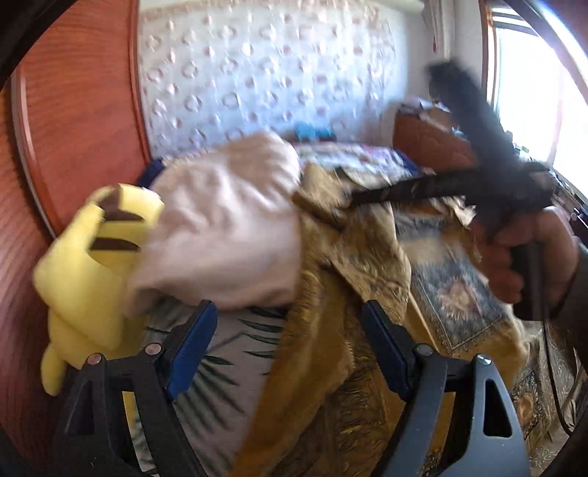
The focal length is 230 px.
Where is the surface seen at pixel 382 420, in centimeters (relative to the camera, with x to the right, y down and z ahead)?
(5.7, 10.5, 9.9)

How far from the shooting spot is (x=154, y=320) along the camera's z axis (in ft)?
0.478

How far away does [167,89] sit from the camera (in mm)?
1282

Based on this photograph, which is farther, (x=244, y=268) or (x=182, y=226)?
(x=182, y=226)

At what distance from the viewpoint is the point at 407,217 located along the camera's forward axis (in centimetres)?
24.8

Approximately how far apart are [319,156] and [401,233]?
1010mm

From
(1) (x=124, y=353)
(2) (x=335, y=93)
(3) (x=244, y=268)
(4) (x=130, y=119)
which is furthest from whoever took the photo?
(2) (x=335, y=93)

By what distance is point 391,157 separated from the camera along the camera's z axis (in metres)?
1.204

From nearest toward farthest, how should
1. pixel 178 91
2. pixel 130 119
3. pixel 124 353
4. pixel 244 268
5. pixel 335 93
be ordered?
pixel 244 268, pixel 124 353, pixel 130 119, pixel 178 91, pixel 335 93

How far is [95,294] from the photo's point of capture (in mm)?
209

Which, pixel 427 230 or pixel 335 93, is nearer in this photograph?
pixel 427 230

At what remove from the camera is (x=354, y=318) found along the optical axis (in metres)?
0.149

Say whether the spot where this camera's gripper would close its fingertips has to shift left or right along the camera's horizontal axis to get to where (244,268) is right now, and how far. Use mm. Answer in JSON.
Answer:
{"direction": "left", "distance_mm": 29}

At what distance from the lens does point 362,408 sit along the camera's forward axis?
0.106 m

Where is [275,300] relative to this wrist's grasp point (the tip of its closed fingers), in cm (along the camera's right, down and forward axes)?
(-0.8, 0.1, 2.0)

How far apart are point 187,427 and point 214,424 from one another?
0.69 inches

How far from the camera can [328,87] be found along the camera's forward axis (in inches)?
60.46

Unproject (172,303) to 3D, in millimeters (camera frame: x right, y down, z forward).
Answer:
(-90, 44, 158)

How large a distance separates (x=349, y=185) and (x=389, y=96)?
2033 millimetres

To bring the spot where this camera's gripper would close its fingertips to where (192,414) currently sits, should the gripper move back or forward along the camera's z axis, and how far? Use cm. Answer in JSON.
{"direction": "back", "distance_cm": 3.1}

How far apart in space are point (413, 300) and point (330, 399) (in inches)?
4.06

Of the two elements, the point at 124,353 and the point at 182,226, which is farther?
the point at 124,353

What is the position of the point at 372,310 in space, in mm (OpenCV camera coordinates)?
(39, 29, 97)

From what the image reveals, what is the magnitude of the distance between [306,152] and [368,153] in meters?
0.385

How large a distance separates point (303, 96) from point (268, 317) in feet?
6.335

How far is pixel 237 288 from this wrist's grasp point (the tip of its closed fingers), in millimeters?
39

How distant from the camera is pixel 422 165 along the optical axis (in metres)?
1.592
